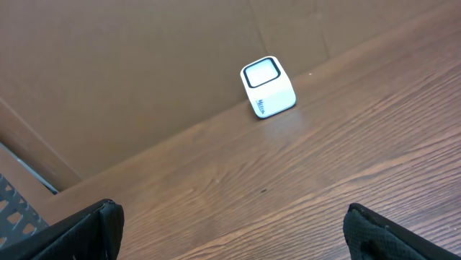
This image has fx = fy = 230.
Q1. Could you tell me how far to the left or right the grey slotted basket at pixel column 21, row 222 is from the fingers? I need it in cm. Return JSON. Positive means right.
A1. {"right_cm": -24.2}

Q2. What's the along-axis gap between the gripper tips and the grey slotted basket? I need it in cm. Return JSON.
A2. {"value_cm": 12.3}

